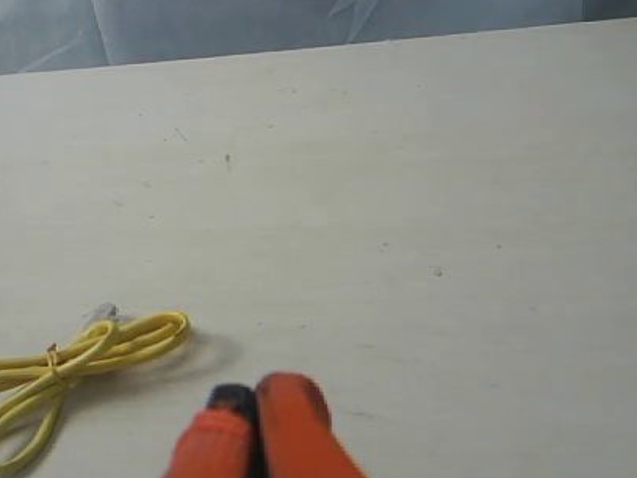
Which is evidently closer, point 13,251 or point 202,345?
point 202,345

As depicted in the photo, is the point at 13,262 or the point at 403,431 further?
the point at 13,262

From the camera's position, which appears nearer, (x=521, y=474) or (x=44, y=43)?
(x=521, y=474)

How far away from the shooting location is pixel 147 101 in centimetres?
61.8

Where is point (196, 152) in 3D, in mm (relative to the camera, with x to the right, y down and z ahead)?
(-87, -61, 544)

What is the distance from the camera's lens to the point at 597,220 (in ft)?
1.451

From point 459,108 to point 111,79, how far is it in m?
0.298

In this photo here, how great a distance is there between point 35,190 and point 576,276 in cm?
34.8

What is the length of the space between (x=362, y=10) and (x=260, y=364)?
0.493 m

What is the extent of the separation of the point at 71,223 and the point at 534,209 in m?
0.282

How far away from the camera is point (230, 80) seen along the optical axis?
635 mm

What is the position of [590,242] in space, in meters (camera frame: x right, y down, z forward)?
(0.144, 0.002, 0.427)

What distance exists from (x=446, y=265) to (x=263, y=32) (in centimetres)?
44.6

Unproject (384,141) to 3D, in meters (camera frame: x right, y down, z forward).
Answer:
(0.045, -0.066, 0.533)

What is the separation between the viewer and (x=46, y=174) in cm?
53.3

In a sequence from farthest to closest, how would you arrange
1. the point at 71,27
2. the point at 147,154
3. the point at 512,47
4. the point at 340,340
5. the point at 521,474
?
the point at 71,27
the point at 512,47
the point at 147,154
the point at 340,340
the point at 521,474

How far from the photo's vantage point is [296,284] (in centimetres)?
41.8

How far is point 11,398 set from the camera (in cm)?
34.1

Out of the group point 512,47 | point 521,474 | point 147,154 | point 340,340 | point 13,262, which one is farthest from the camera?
point 512,47

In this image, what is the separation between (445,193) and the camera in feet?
1.562

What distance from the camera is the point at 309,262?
1.418 feet

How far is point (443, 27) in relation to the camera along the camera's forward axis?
777 millimetres

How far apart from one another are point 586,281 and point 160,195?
0.860 ft
